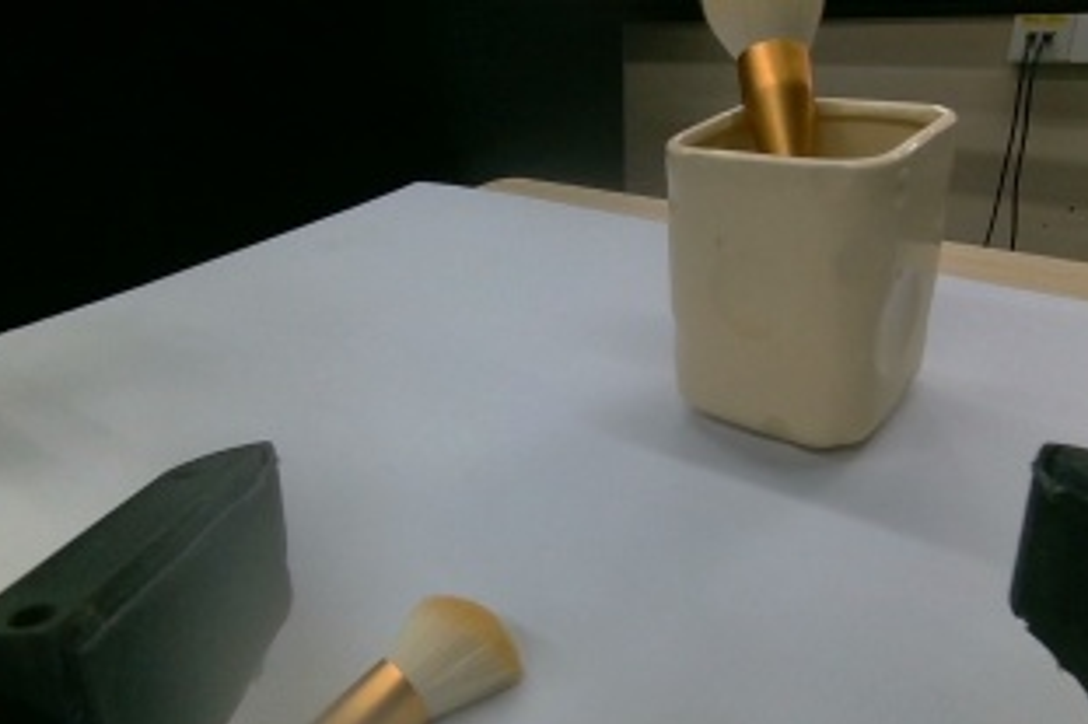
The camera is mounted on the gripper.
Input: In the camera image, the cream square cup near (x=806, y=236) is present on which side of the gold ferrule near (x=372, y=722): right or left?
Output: right
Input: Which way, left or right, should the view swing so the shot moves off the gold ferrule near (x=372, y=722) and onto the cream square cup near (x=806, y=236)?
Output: right
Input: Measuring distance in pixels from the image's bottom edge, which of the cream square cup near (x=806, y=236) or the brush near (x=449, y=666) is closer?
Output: the brush
